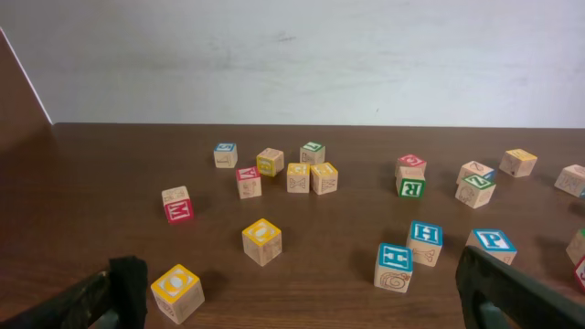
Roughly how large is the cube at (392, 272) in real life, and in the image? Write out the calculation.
Real span ≈ 4.1 cm
Edge pixels: (389, 289), (398, 246)
Span in pixels = √((398 - 389)² + (289 - 246)²) = 44 px
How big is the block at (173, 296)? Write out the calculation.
Real span ≈ 4.1 cm
Edge pixels: (160, 309), (196, 276)
Span in pixels = √((196 - 160)² + (309 - 276)²) = 49 px
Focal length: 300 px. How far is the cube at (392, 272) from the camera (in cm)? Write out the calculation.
Distance from the camera = focal length · real span / span in pixels = 300 · 4.1 / 44 = 28.0 cm
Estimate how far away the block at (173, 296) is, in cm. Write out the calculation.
Distance from the camera = focal length · real span / span in pixels = 300 · 4.1 / 49 = 25.1 cm
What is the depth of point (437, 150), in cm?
52.2
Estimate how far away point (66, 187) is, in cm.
43.4
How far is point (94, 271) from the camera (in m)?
0.302
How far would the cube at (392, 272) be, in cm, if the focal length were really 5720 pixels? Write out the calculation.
Distance from the camera = focal length · real span / span in pixels = 5720 · 4.1 / 44 = 533.0 cm
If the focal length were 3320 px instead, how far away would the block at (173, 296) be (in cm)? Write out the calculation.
Distance from the camera = focal length · real span / span in pixels = 3320 · 4.1 / 49 = 277.8 cm
